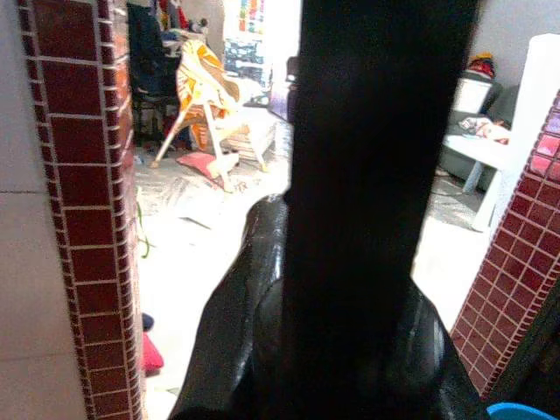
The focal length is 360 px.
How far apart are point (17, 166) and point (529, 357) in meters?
1.122

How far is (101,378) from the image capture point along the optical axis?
20.66 inches

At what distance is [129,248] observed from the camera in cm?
46.0

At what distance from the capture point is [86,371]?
0.513 metres

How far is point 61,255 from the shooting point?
0.424m

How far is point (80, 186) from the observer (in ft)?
1.288

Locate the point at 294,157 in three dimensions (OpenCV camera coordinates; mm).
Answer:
(2, -9, 62)

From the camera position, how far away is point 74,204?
1.312 feet

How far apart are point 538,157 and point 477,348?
52.6 cm

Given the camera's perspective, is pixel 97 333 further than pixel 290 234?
Yes

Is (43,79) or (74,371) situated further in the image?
(74,371)

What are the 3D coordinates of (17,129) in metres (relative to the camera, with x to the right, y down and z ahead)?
(-0.263, -0.076, 0.355)

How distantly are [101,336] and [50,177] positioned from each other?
236 mm

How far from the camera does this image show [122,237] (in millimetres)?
433

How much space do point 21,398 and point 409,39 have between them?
67.5cm

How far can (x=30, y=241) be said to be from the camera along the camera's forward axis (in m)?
0.411

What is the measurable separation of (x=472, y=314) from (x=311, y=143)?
110.8 centimetres

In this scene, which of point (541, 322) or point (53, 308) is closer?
point (53, 308)

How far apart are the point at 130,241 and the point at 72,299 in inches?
3.96

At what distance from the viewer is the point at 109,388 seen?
0.537 m

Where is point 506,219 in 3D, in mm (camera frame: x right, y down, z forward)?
(560, 31, 888)

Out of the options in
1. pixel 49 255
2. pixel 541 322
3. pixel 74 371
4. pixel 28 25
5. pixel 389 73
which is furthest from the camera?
pixel 541 322

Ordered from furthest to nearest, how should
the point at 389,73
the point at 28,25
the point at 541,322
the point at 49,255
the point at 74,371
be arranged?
the point at 541,322 → the point at 74,371 → the point at 49,255 → the point at 28,25 → the point at 389,73
